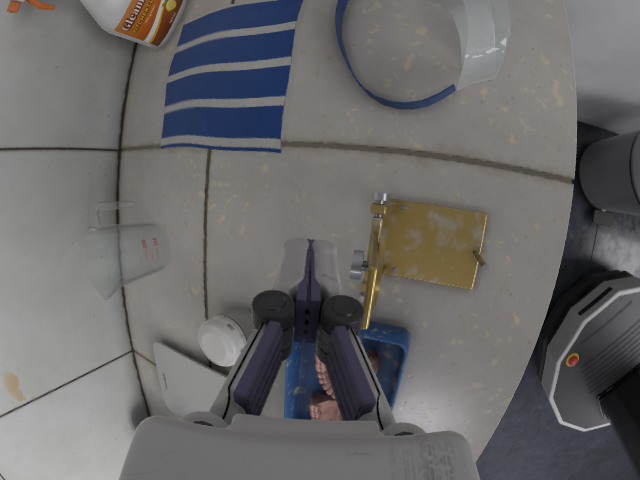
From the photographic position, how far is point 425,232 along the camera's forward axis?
0.267 meters

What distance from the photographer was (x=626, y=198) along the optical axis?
47.9cm

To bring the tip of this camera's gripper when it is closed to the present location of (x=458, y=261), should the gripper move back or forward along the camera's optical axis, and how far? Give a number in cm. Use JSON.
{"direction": "forward", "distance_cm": 12.4}

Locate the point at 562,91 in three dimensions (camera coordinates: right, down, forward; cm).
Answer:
(23.7, -14.5, 19.5)

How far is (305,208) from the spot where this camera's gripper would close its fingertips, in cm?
18.5

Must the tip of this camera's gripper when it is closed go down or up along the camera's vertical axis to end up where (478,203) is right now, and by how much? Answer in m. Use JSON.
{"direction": "up", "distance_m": 0.051}

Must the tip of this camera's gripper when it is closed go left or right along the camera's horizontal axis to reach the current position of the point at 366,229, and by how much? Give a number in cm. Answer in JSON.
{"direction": "right", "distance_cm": 5.2}

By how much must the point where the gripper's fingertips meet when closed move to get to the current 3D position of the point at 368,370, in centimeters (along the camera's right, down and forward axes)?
(1.9, 2.1, -5.7)

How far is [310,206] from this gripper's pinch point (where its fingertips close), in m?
0.183

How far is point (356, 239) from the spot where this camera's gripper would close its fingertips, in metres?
0.169

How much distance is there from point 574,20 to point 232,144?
0.602 meters

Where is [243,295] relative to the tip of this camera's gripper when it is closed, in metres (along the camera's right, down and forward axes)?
(-0.092, 0.054, 0.228)

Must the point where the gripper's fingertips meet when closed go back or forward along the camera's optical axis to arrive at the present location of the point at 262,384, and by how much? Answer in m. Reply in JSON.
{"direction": "back", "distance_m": 0.056}

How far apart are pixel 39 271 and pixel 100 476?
488mm

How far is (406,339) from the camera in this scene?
0.269 meters

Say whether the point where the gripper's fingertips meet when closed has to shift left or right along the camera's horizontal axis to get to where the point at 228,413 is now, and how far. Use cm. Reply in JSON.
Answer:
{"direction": "left", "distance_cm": 1.9}

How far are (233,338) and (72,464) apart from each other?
527 mm

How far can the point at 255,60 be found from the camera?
30.6 cm

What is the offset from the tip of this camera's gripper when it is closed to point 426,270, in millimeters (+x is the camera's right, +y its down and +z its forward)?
(108, 13, 137)

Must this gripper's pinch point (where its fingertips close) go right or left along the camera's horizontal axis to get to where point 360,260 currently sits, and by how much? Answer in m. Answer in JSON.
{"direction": "right", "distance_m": 0.029}
